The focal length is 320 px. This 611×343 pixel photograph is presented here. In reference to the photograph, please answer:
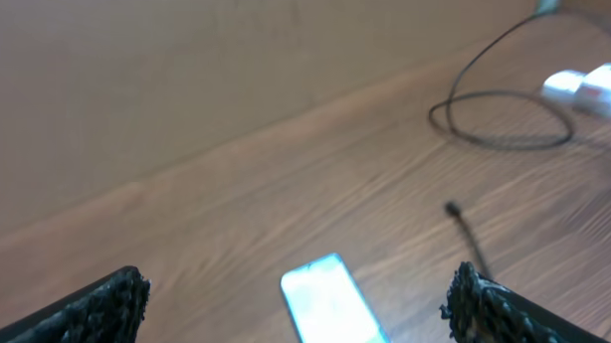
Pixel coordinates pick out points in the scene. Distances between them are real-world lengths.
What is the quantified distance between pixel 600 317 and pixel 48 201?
760 mm

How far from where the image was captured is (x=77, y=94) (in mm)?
487

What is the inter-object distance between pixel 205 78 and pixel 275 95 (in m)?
0.138

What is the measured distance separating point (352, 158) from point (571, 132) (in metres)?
0.337

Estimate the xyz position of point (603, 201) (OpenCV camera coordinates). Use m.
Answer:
(0.364, 0.037, 0.395)

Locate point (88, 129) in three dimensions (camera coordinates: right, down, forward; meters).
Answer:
(-0.354, -0.068, 0.517)

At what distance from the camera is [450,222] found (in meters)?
0.406

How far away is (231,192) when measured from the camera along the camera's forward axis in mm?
518

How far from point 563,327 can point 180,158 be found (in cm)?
62.3

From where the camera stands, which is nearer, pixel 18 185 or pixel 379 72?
pixel 18 185

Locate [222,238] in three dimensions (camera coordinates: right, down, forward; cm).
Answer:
(-11.5, 9.2, 44.7)

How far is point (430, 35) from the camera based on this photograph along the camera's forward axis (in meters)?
0.737

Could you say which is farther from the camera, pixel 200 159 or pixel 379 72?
pixel 379 72

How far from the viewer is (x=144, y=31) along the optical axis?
48.6 centimetres

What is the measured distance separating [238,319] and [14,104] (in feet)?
1.467

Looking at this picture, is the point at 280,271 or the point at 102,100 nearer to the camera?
the point at 280,271

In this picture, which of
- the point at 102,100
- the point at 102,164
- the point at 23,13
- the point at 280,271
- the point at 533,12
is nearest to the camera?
the point at 280,271

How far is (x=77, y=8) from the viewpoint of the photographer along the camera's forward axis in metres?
0.437

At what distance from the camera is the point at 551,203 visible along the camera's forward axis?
0.404 m

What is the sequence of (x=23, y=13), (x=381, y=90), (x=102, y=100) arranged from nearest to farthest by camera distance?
(x=23, y=13) → (x=102, y=100) → (x=381, y=90)

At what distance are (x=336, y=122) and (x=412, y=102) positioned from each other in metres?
0.156

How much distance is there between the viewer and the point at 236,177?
0.546 meters

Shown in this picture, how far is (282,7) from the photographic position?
22.07 inches
